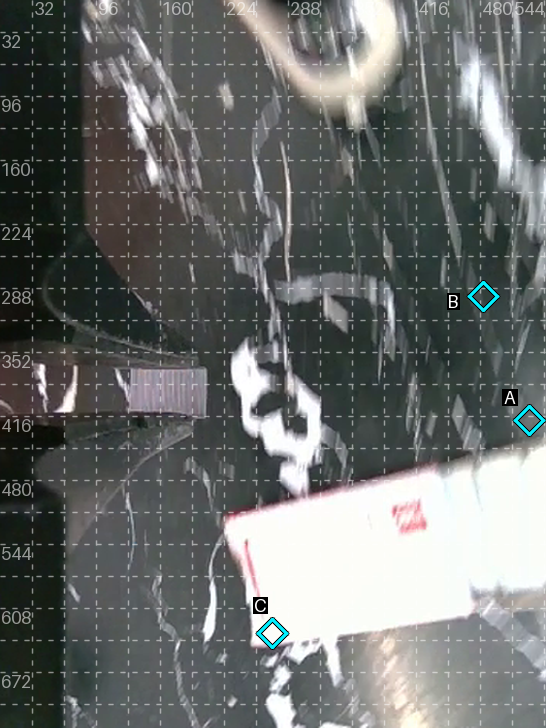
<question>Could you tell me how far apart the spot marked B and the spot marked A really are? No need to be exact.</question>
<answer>approx. 4 cm</answer>
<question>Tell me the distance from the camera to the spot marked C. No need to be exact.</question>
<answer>approx. 18 cm</answer>
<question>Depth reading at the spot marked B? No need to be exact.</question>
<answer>approx. 18 cm</answer>
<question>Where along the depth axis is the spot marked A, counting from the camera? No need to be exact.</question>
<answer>approx. 17 cm</answer>
